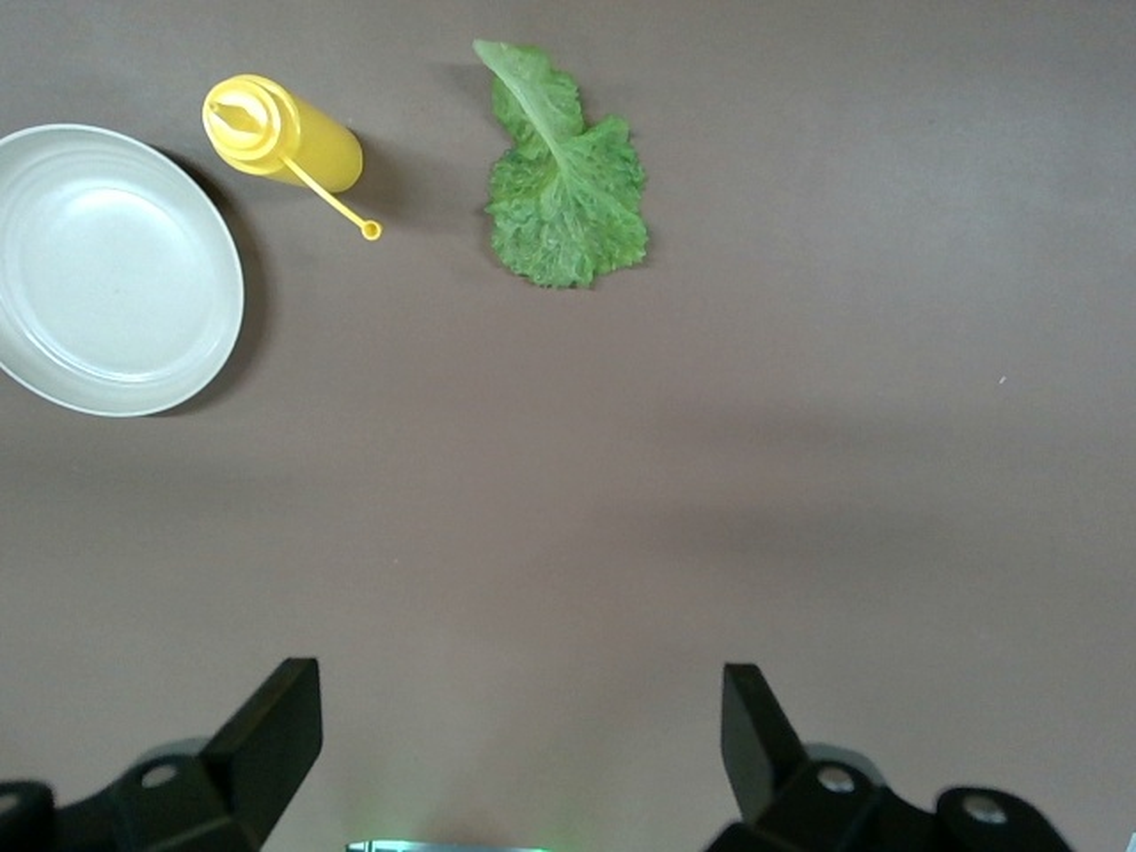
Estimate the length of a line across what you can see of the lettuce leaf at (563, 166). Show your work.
Physical span ≈ 14.3 cm
Edges: (556, 69), (573, 285)
Span in the image = √((573 − 556)² + (285 − 69)²) = 217 px
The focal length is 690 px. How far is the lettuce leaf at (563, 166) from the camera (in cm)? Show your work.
Depth = focal length × physical span ÷ span in the image = 690 × 14.3 ÷ 217 = 45.5 cm
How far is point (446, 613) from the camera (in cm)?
57.9
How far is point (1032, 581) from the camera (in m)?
0.587
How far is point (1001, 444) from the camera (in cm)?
55.2
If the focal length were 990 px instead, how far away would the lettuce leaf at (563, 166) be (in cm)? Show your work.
Depth = focal length × physical span ÷ span in the image = 990 × 14.3 ÷ 217 = 65.2 cm
